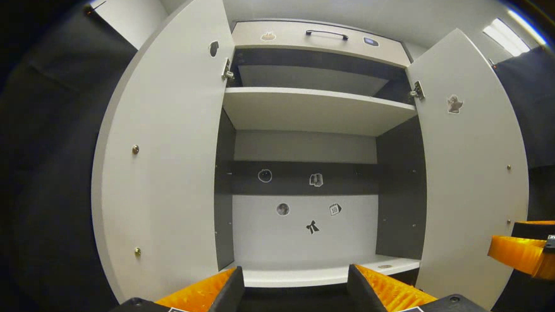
Checking: how far is the surface at <230, 84> from the shoe cabinet near <308, 141>? Measure in inches. -> 13.0 inches
Taking the handle near <327, 34> as the closer one, how much farther is the shoe cabinet near <308, 141>? Measure in inches. -> 8.7 inches
From this vantage point, how far off is the surface at <342, 159>? Measure in inches. -> 25.3 inches
What's the z-distance of the surface at <230, 84> from the camera? Measure in inches. -> 17.0 inches
How far is the surface at <220, 198> from me, looking through this camera? Measure in inches. -> 18.6 inches
Let me know the depth of the surface at <361, 145>. Measure in inches. -> 25.6 inches
